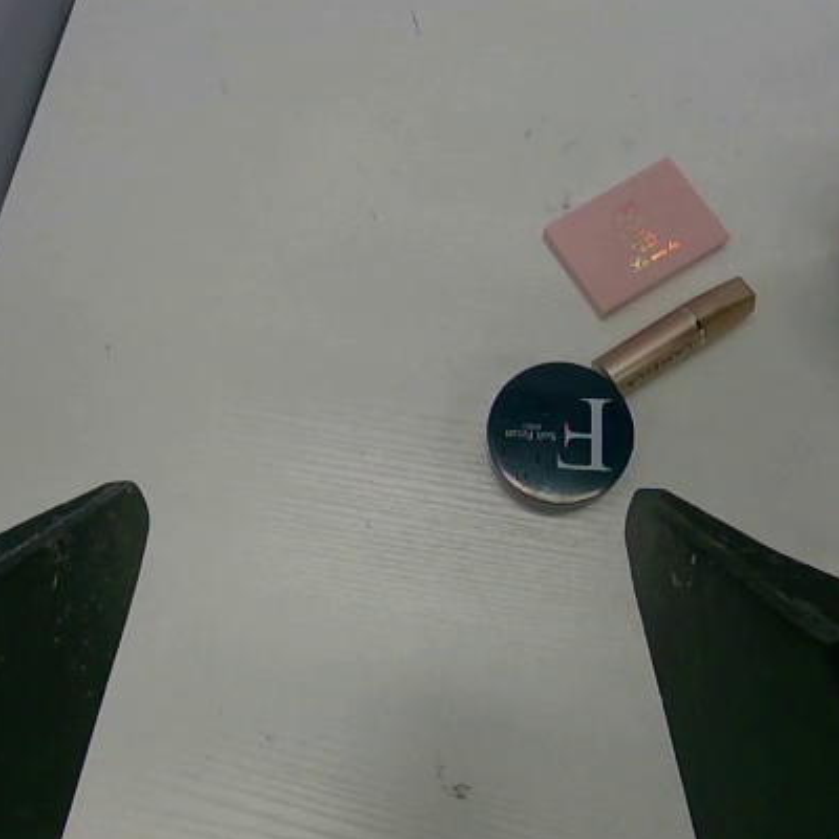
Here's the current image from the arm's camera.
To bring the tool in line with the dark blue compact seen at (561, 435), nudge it right.
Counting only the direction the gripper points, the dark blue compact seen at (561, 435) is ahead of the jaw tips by 134 mm.
